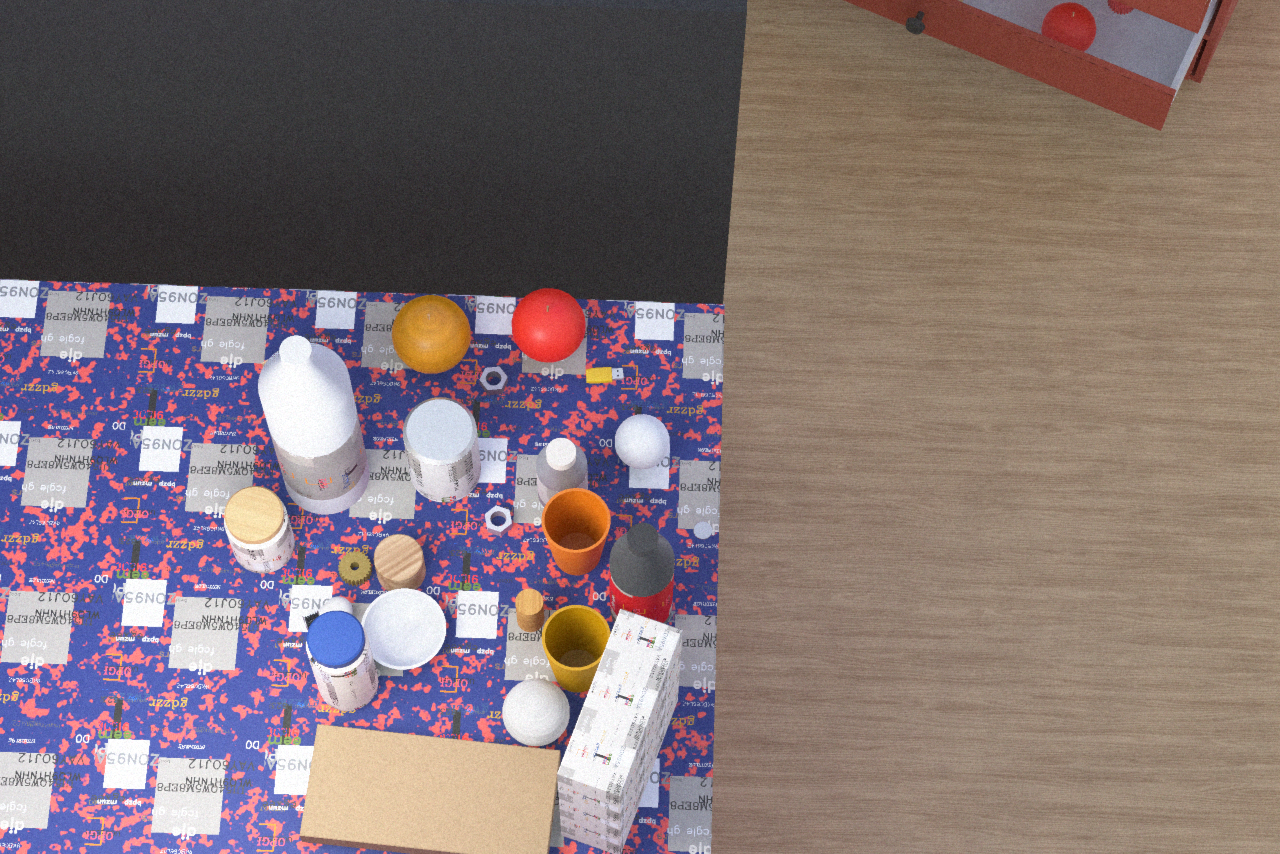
Need depth of the ball at column 536, row 712 from the camera. Give it in m. Number only.
=> 2.74
distance from camera to the jar at column 342, row 660? Give it in m. Number only.
=> 2.68
Looking at this photo, what's the depth of the box at column 428, row 794? Give it in m. Number only.
=> 2.75
